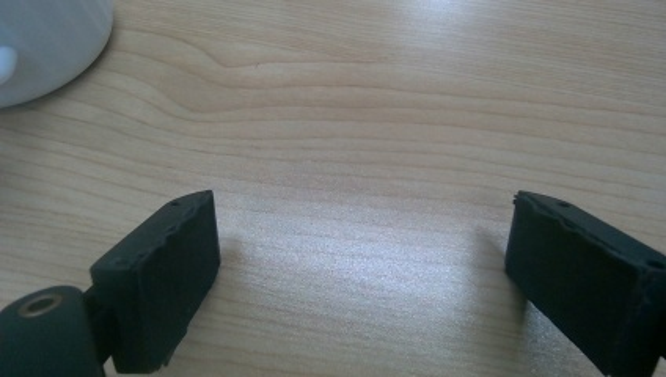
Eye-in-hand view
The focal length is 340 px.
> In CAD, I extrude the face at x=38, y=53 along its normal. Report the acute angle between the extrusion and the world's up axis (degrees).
88 deg
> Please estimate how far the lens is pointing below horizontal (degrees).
62 deg
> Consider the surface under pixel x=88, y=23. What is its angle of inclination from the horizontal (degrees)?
88 deg
